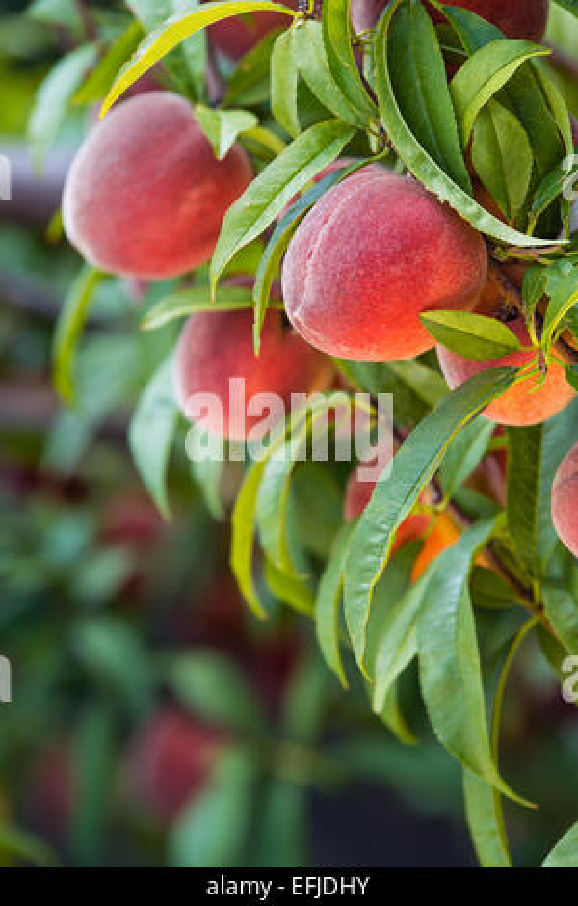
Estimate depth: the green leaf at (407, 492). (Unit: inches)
roughly 24.8 inches
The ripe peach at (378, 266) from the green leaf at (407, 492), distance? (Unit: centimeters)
roughly 8.0 centimeters
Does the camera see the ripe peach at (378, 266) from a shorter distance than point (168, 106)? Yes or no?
yes
